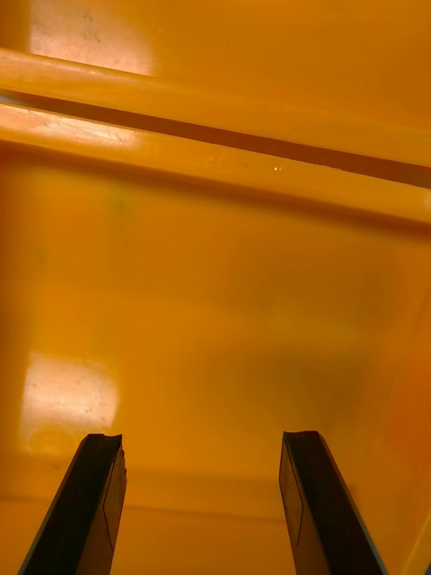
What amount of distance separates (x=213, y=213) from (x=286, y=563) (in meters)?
0.310

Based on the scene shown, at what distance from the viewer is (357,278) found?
0.248 meters

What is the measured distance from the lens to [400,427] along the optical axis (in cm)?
26.5

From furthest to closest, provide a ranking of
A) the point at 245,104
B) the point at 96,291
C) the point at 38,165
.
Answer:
the point at 96,291, the point at 38,165, the point at 245,104

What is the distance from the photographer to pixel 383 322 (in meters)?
0.259

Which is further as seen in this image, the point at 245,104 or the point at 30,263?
the point at 30,263

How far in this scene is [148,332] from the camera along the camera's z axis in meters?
0.251

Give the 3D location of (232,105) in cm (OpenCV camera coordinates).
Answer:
(1.1, -7.4, 15.1)

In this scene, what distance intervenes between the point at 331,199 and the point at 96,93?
11.6cm

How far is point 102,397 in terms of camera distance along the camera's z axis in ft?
0.870

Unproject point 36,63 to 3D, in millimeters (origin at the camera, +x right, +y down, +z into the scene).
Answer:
(-70, -88, 142)

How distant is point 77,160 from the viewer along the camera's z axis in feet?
0.592

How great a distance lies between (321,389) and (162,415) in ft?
0.410

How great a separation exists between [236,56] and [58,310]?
196 mm

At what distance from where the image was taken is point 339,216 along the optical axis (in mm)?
234

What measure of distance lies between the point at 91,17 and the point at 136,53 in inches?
1.16

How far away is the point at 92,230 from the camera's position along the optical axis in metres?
0.228

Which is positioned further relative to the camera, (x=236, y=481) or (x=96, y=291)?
(x=236, y=481)

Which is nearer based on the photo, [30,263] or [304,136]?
[304,136]

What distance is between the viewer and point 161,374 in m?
0.262

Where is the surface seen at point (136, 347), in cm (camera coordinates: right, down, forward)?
(-5.1, 4.9, 25.4)

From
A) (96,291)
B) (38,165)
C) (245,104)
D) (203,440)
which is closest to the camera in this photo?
(245,104)

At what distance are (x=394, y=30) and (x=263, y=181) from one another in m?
0.134
